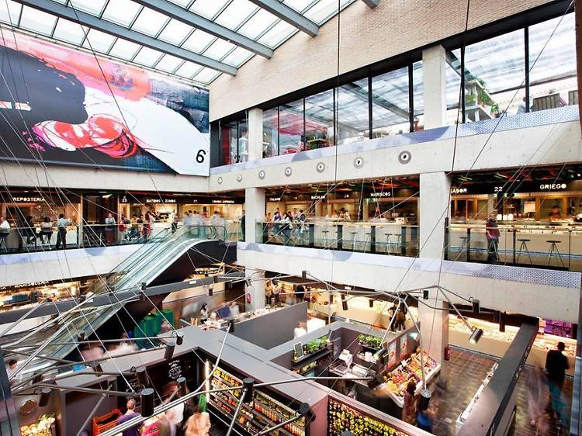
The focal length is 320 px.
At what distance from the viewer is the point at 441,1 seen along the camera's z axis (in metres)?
9.87

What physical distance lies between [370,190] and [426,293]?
9.73 metres

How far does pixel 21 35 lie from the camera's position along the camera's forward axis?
13516 mm

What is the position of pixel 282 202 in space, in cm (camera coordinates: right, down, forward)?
(-58, -107, 2300)

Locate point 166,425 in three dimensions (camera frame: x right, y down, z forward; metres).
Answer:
(-2.31, 3.86, 6.03)

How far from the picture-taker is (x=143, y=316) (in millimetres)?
13500

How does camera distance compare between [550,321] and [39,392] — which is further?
[550,321]

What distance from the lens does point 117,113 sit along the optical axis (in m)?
15.9

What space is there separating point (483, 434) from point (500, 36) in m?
10.3

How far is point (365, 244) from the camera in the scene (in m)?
11.6

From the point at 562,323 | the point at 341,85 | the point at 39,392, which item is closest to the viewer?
the point at 39,392

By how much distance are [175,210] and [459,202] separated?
1732 cm

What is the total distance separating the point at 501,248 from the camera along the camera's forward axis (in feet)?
28.8

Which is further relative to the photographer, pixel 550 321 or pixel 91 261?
pixel 91 261

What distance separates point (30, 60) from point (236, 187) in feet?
33.5

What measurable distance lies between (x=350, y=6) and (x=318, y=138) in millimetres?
5075

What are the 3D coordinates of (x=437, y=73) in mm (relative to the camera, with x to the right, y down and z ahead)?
(4585, -4537, 10180)

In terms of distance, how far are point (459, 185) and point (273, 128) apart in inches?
361

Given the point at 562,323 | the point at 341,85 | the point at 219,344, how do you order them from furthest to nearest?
the point at 341,85 → the point at 562,323 → the point at 219,344

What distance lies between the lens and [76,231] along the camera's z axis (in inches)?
548

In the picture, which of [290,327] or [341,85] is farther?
[341,85]

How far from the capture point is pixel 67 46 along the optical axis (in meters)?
14.8

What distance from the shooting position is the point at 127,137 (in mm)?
16312
